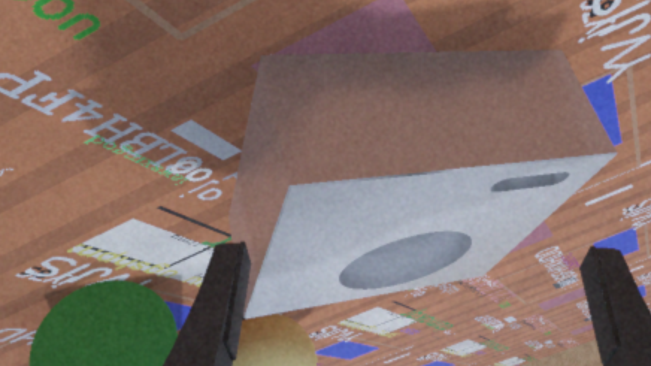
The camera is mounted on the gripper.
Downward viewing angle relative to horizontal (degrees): 27
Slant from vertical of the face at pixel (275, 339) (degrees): 13
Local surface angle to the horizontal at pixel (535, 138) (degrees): 90
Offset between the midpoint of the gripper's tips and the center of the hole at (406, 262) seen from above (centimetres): 8
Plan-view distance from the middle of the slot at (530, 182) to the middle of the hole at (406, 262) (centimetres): 6
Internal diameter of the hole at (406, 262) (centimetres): 5
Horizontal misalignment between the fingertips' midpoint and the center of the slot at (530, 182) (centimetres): 6
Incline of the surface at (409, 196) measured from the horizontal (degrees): 0
